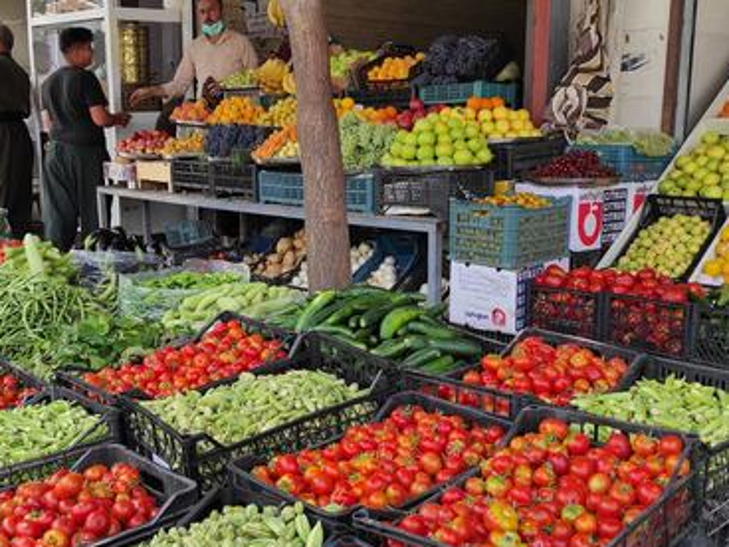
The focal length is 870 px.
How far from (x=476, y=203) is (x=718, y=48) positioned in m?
3.15

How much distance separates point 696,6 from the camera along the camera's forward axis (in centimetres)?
670

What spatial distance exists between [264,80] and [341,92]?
75 cm

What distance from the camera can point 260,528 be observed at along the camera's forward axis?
2.14m

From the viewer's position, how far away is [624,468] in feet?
7.58

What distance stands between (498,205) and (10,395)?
289cm

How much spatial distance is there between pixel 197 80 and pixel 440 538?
7.27 metres

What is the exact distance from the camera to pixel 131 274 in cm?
514

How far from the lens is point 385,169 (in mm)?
5623

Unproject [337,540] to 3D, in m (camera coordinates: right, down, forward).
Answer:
(-0.06, 0.63, 2.06)

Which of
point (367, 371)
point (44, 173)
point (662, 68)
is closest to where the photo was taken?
point (367, 371)

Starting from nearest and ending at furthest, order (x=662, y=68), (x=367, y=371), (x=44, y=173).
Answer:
(x=367, y=371) → (x=662, y=68) → (x=44, y=173)

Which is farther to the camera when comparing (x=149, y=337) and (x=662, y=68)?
(x=662, y=68)

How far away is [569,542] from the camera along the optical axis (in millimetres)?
2075

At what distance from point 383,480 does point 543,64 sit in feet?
16.6

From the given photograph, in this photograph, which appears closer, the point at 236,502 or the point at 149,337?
the point at 236,502

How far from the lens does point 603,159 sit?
607cm

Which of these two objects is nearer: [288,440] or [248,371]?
[288,440]

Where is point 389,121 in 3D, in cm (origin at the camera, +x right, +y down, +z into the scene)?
(17, -107, 614)

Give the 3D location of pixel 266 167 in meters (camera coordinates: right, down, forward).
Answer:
(-0.72, -0.77, 6.30)

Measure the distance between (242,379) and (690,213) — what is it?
3.80m

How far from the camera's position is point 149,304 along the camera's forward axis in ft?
15.1

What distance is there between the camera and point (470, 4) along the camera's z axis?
11894 mm
